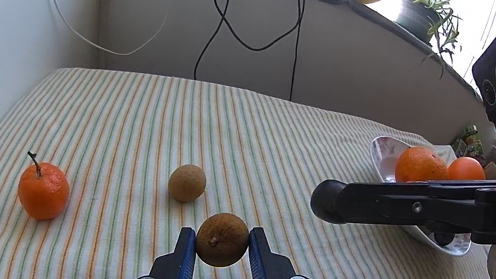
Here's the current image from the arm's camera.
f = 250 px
### Which sits in front relative to the camera, the short dark stem at pixel (38,167) or the round tan-brown fruit at pixel (186,183)?
short dark stem

### To grasp the round tan-brown fruit at pixel (186,183), what opening width is needed (cm)? Just the number.
2.6

### Camera distance of the white floral-patterned plate at pixel (384,152) (cm)? Just the number.
25.9

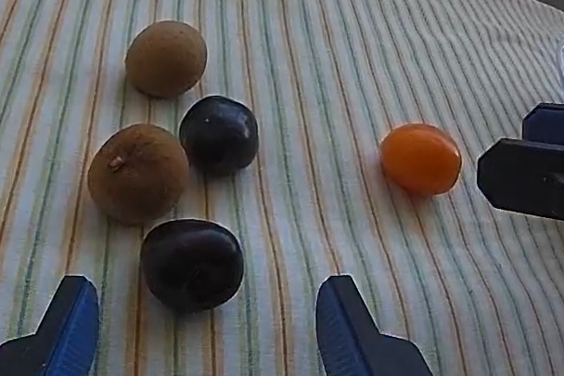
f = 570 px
### To grasp the dark plum at pixel (191,264), what opening width is needed (cm)? Just the number.
2.4

### Camera distance of the dark plum at pixel (191,264) (cm)? Just the number.
12.7

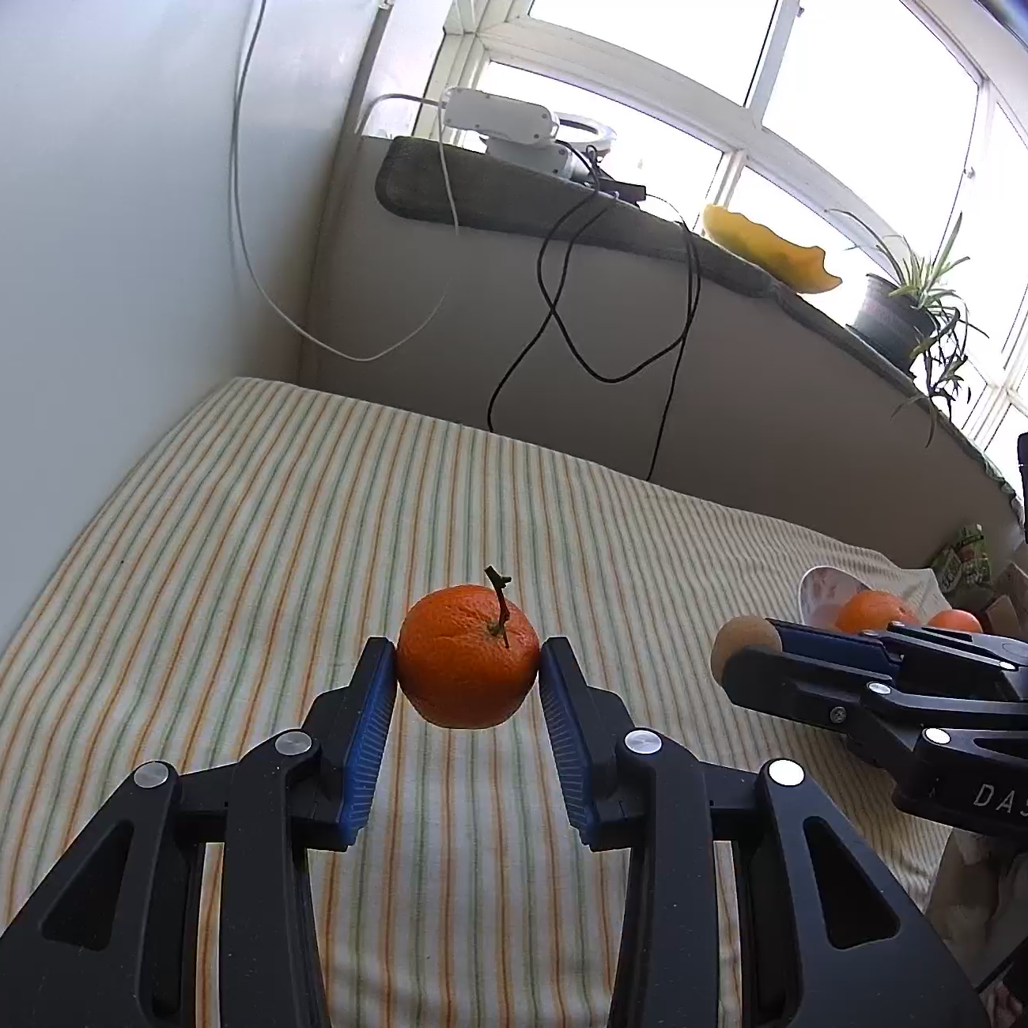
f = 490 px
### Camera distance of the striped cloth at pixel (240,553) (cm)? Just the number.
20.2

